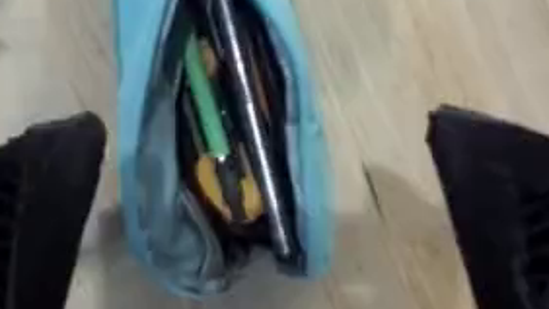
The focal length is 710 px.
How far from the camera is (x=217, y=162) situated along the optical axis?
35.4 centimetres

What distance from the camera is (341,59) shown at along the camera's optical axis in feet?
1.310

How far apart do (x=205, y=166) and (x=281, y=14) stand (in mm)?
95

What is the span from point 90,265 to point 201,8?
0.148 meters

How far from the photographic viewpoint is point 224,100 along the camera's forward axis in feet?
1.177

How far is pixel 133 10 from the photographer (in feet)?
1.121

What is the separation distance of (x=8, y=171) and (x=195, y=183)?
0.209 metres

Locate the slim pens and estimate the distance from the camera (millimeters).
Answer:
(250,103), 348 millimeters

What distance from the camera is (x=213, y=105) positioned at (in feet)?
1.165

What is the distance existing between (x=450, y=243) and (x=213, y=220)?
0.445 ft

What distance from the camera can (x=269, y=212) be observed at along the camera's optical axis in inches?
13.76

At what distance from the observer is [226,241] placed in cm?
35.7

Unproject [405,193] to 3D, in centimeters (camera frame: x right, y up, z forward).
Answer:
(7.2, -2.1, 40.0)

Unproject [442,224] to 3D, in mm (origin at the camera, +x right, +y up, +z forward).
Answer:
(93, -38, 401)

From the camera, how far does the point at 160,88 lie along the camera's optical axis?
0.316 metres
